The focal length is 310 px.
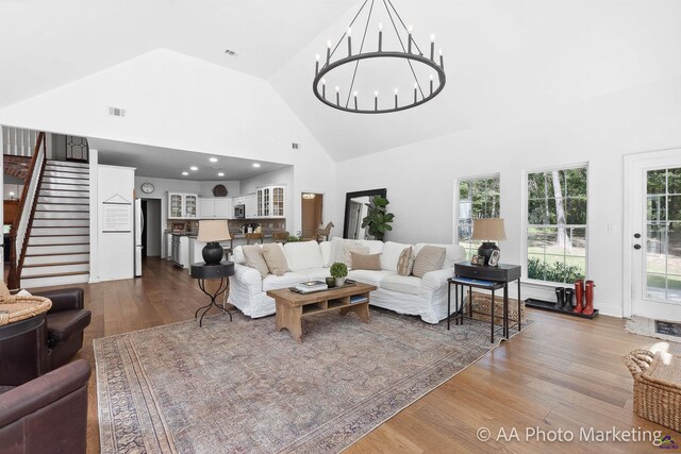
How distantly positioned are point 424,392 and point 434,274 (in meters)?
1.73

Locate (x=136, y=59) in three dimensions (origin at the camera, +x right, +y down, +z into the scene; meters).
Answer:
(-3.34, -2.75, 5.04)

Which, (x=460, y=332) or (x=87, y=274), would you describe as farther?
(x=87, y=274)

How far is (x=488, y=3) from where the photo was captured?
3.46 metres

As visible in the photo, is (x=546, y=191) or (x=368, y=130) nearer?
(x=546, y=191)

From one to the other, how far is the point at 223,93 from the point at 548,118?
18.1 ft

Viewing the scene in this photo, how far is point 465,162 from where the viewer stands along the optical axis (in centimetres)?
536

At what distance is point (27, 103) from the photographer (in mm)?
4387

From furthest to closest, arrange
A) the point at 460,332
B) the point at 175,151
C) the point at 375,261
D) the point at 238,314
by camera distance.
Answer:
the point at 175,151 → the point at 375,261 → the point at 238,314 → the point at 460,332

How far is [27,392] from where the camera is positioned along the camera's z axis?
3.81ft

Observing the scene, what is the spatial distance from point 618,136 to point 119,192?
8.43m

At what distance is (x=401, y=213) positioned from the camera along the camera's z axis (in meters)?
6.43

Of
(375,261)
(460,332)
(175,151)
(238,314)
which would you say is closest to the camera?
(460,332)

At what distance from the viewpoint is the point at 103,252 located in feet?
20.2

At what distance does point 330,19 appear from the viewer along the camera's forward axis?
14.8ft

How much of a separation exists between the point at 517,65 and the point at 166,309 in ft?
18.7

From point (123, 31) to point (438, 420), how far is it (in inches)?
215

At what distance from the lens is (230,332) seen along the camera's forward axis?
3.40m

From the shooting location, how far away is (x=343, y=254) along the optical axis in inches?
201

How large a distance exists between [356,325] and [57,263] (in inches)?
245

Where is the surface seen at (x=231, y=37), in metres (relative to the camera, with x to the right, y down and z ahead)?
(-1.70, -2.96, 4.81)

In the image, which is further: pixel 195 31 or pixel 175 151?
pixel 175 151

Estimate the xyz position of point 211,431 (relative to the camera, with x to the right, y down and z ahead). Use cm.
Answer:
(-76, 120, 181)
